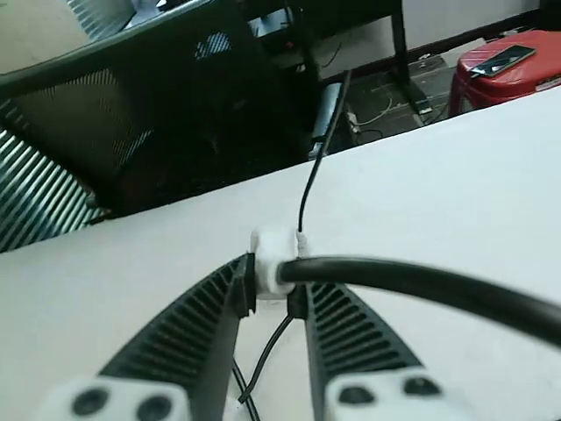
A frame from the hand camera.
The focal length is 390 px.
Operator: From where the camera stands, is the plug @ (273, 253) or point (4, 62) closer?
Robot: The plug @ (273, 253)
